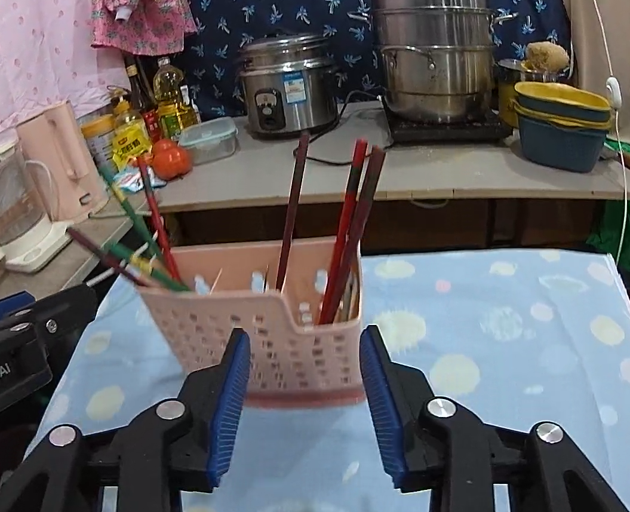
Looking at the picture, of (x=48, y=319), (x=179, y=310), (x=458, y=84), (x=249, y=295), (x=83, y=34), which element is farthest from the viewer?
(x=83, y=34)

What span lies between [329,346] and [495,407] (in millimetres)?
168

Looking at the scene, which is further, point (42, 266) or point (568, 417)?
point (42, 266)

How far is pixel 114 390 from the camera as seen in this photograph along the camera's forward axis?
0.369 metres

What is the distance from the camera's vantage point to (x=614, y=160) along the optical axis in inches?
24.33

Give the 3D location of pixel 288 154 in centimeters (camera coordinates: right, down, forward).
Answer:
(-6.0, -22.8, 81.2)

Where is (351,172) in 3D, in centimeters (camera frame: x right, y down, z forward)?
(2.7, -6.2, 27.2)

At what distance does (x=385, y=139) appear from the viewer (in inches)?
32.29

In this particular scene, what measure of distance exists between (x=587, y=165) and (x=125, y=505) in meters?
0.805

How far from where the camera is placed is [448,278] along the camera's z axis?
0.444 metres

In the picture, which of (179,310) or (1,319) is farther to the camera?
(179,310)

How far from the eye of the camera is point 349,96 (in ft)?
3.671

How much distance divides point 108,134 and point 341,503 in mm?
949

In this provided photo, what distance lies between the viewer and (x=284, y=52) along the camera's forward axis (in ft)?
2.576

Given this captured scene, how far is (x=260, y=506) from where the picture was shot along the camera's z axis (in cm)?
25.2

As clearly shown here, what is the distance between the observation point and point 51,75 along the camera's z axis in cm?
74.2

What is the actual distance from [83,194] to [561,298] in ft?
2.681

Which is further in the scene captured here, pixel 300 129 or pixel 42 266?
pixel 300 129

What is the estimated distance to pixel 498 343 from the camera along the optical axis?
1.144 ft

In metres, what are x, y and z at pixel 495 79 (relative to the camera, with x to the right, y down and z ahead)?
(0.476, -0.457, 0.805)

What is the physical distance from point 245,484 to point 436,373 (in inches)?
8.10

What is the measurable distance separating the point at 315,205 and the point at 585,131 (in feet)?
1.835

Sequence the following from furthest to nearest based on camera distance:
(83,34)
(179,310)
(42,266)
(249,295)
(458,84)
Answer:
(83,34), (458,84), (42,266), (179,310), (249,295)
